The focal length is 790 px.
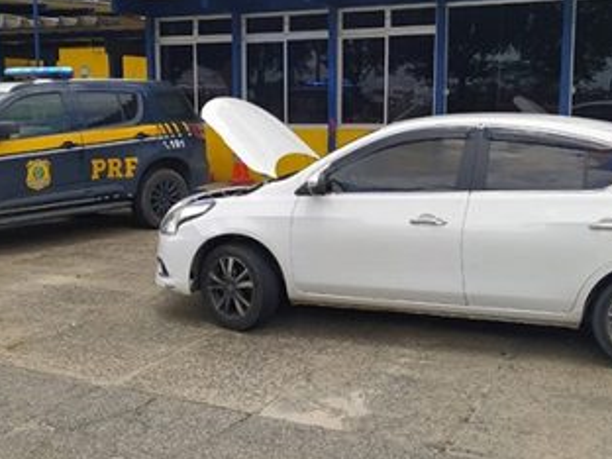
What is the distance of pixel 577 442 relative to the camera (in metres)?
3.73

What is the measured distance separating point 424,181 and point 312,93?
6.80 metres

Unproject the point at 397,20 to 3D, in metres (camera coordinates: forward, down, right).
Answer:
(10.81, -2.88, 1.25)

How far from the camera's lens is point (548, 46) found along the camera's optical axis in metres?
9.81

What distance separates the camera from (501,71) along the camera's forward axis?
10178 millimetres

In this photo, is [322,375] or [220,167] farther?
[220,167]

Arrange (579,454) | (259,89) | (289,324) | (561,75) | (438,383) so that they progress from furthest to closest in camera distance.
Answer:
(259,89) → (561,75) → (289,324) → (438,383) → (579,454)

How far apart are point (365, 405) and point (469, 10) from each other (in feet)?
24.3

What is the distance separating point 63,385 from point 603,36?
770cm

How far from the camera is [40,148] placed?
26.4 feet

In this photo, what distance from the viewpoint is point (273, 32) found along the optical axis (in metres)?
11.7

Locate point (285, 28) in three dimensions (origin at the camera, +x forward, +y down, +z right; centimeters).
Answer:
(1161, -299, -31)

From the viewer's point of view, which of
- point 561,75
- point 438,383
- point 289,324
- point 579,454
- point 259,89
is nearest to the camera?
point 579,454

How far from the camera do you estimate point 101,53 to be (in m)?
17.6

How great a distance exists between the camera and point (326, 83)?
11.4 metres

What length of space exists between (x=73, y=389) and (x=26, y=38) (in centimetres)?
1297

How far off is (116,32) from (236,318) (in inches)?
419

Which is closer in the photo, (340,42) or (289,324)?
(289,324)

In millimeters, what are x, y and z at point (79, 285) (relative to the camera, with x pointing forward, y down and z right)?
(6719, 472, -1930)

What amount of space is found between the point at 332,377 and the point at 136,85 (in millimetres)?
5632

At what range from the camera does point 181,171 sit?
950 centimetres

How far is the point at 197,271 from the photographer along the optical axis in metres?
5.55
